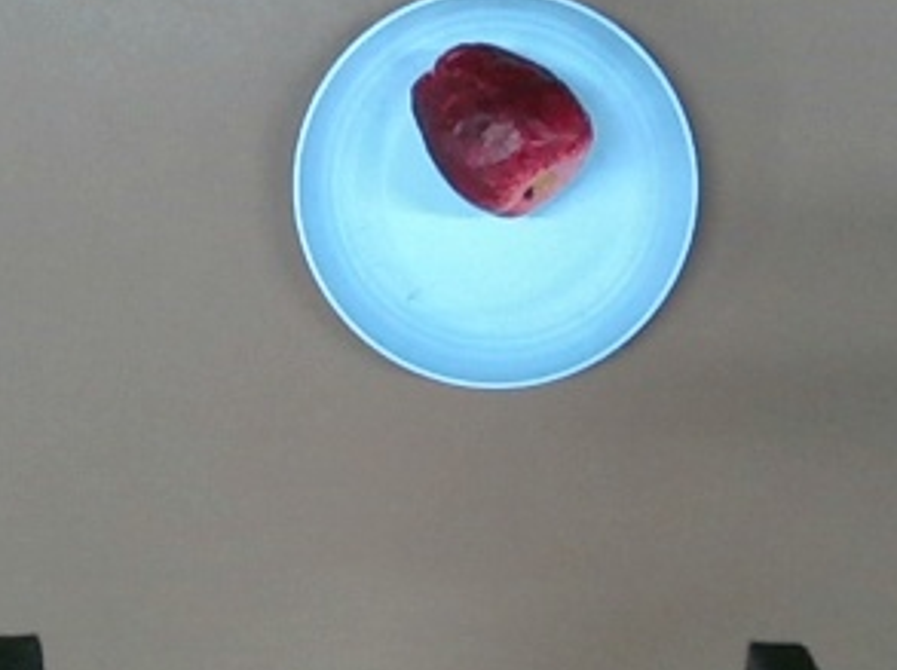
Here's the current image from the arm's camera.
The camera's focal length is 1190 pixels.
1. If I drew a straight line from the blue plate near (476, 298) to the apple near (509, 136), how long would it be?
0.110 m
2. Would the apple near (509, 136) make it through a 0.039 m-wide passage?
nope
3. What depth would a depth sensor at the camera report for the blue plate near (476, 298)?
0.613 m
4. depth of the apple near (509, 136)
0.534 m
